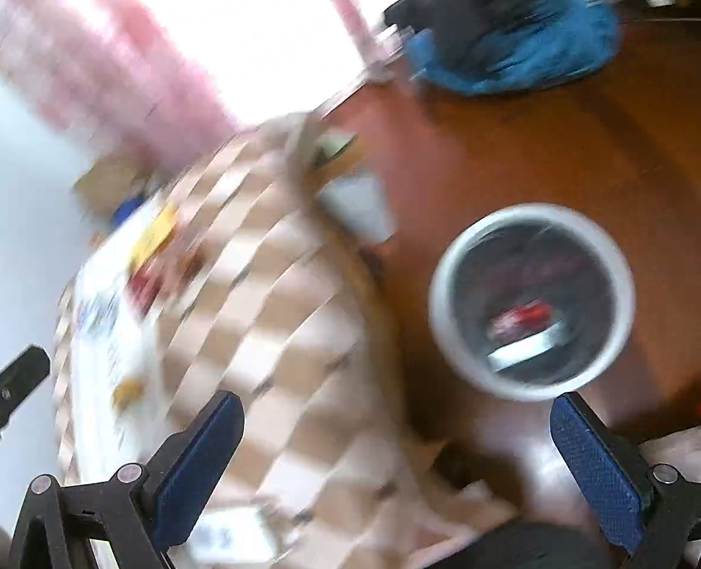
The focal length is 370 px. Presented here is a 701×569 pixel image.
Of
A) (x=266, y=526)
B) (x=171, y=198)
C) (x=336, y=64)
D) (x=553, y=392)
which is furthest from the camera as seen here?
(x=336, y=64)

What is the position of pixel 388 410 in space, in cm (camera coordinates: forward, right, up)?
(32.2, 3.3, -11.5)

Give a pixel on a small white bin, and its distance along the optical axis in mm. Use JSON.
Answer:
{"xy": [361, 203], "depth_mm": 703}

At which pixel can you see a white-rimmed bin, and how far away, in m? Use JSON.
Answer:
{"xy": [531, 302], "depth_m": 0.566}

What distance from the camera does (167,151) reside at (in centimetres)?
90.9

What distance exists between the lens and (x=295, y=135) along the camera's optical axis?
508 mm

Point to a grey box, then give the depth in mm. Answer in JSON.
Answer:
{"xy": [528, 346], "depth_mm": 551}

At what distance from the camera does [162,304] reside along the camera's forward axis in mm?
407

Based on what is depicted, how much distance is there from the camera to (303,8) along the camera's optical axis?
0.775 meters

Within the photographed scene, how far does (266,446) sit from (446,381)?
46.0cm

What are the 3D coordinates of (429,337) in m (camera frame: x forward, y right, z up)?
(0.712, 0.156, -0.105)

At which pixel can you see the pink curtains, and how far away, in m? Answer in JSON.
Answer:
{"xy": [119, 63], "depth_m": 0.669}

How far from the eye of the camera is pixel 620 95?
2.312 feet

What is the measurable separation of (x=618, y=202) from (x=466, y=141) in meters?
0.406

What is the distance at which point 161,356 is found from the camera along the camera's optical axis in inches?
14.90

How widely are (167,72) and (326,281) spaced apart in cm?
86.9

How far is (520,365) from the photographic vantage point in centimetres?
55.6

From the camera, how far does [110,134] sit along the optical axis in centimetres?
83.7

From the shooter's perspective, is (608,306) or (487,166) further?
(487,166)

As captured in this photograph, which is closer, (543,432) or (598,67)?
(543,432)

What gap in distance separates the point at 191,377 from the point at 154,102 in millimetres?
830
